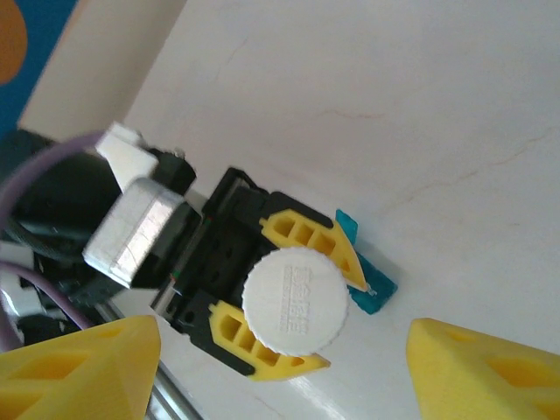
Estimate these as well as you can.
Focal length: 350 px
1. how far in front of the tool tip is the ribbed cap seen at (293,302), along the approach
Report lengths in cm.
3.1cm
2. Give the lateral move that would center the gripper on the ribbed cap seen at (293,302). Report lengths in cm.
0.4cm to the right
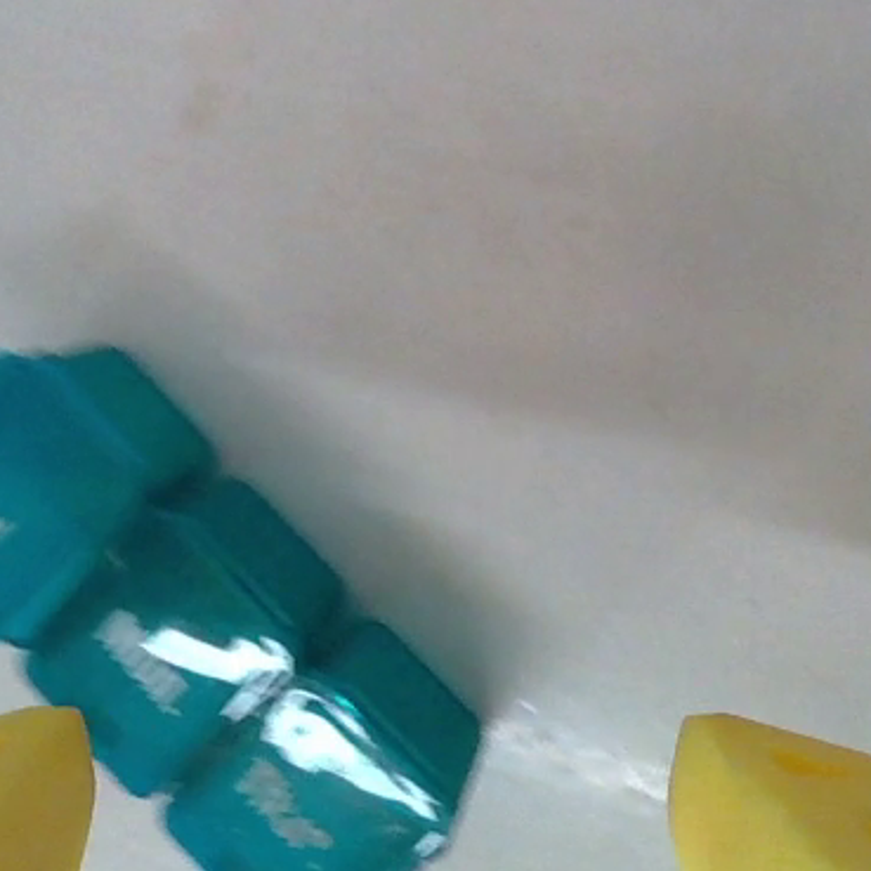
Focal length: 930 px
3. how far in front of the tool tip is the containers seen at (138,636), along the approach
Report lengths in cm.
3.0cm
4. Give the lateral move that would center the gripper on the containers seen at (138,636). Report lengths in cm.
3.3cm to the left
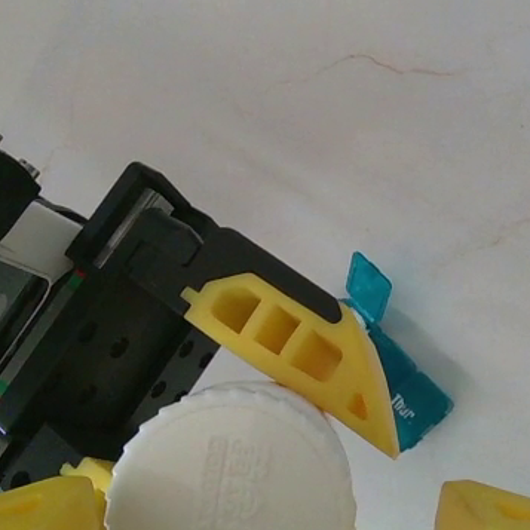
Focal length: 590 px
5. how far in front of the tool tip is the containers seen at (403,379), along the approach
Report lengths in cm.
19.1cm
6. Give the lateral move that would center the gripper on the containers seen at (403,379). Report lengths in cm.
7.4cm to the right
